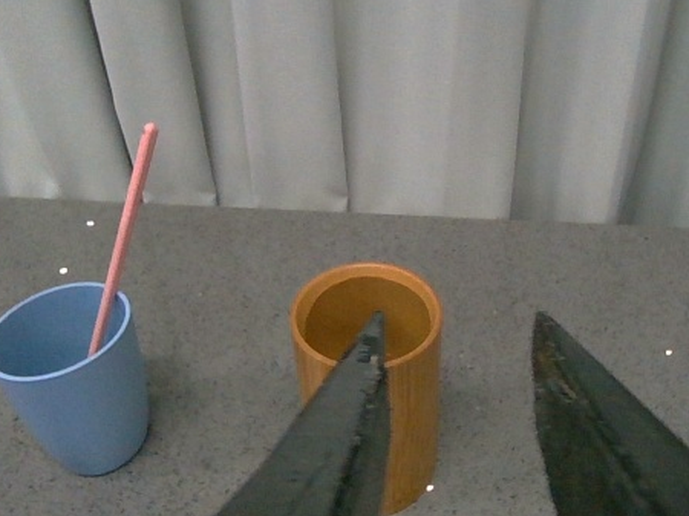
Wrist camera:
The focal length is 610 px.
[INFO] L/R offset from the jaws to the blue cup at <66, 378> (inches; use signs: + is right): -7
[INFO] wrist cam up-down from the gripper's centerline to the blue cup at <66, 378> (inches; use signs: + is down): 7
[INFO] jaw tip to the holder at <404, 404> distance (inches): 9
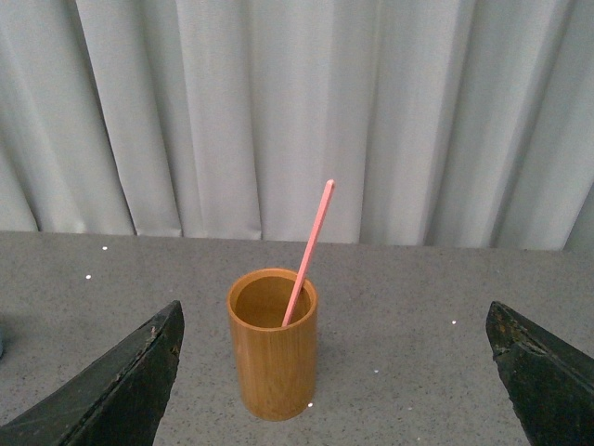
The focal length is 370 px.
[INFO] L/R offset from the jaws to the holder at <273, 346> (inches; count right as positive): -1
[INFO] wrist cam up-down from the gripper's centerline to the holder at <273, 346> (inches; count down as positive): 7
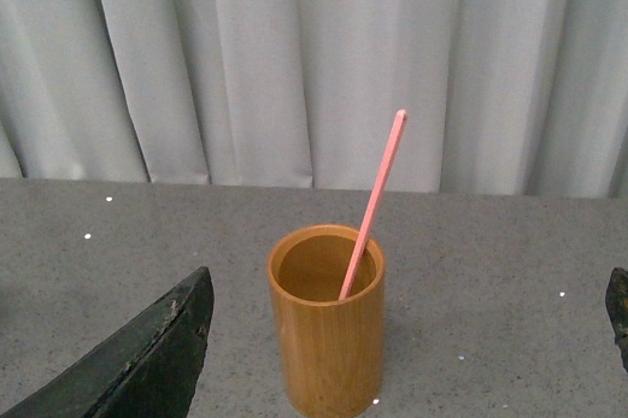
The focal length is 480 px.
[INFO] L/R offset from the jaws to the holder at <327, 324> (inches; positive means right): -1
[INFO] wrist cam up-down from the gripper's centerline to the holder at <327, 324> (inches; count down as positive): 7
